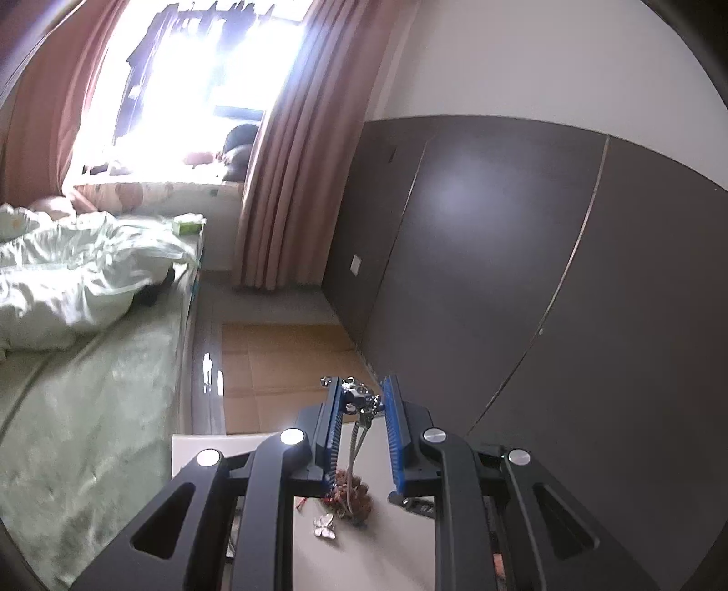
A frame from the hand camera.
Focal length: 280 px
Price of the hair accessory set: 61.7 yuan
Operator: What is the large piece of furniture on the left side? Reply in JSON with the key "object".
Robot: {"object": "bed"}
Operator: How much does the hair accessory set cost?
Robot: The hair accessory set costs 61.7 yuan.
Operator: How far away does the little butterfly charm located at (324, 526) sit from the point where this was shot? No need to be exact.
Robot: ~31 centimetres.
Operator: depth from camera for pixel (310, 394)
No need to be exact.
Robot: ~112 centimetres.
Operator: Estimate the distance from the camera to pixel (322, 465). No need to be exact.
Robot: ~7 centimetres.
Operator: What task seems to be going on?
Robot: The gripper seems to be picking up or moving small accessories over a white surface.
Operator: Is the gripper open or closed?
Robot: The gripper is mostly closed, with its fingertips close together around a small shiny item.
Operator: In this picture, how far from the camera is pixel (323, 176)? No need to be exact.
Robot: ~148 centimetres.
